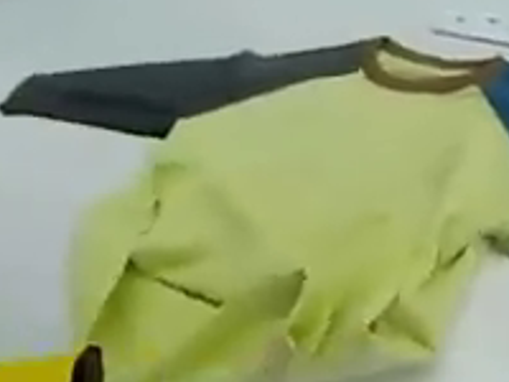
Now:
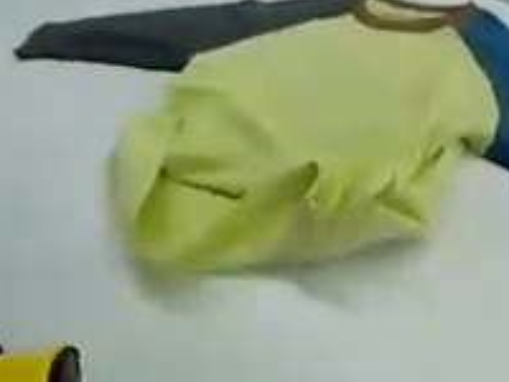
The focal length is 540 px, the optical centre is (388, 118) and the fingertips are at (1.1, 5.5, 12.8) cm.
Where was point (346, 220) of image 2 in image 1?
[334, 351]
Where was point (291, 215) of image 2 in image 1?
[272, 337]
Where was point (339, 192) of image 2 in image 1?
[328, 315]
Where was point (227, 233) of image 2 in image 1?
[202, 349]
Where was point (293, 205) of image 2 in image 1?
[275, 325]
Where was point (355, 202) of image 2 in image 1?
[346, 329]
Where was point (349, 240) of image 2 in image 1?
[342, 371]
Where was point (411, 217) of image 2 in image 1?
[417, 344]
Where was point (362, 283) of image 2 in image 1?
out of view
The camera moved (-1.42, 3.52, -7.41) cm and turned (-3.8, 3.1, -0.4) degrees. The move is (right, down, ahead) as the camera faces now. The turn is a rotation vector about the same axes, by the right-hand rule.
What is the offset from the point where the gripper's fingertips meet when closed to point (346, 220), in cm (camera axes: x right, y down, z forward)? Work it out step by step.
Match in image 1: (334, 351)
Lens distortion: too large to triangulate
Depth by eye ≈ 33.0 cm
Right of the camera = (x - centre x) · depth / focal length = (346 - 388) · 33.0 / 540 = -2.6 cm
Down from the camera = (y - centre y) · depth / focal length = (220 - 118) · 33.0 / 540 = 6.2 cm
From the fingertips = (right, down, depth) - fingertips = (-2.6, 6.2, 33.0) - (1.1, 5.5, 12.8) = (-3.7, 0.7, 20.2) cm
Is that point where the fingertips would close? no
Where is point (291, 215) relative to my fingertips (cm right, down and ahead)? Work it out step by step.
Match in image 1: (272, 337)
Lens distortion: too large to triangulate
Depth by eye ≈ 35.2 cm
Right of the camera = (x - centre x) · depth / focal length = (291 - 388) · 35.2 / 540 = -6.3 cm
Down from the camera = (y - centre y) · depth / focal length = (215 - 118) · 35.2 / 540 = 6.3 cm
From the fingertips = (right, down, depth) - fingertips = (-6.3, 6.3, 35.2) - (1.1, 5.5, 12.8) = (-7.4, 0.8, 22.4) cm
Is that point where the fingertips would close? no
